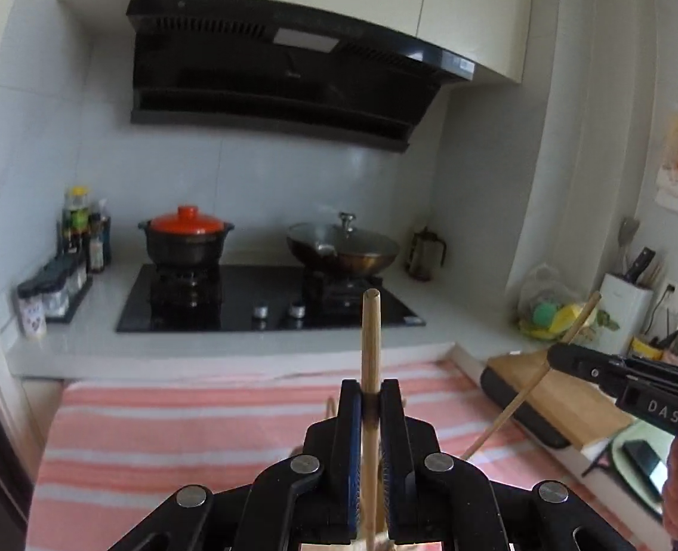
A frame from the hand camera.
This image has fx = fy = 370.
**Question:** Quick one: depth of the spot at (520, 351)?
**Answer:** 85 cm

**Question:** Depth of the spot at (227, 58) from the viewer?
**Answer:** 82 cm

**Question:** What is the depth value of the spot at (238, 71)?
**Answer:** 86 cm

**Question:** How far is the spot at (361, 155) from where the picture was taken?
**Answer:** 124 cm

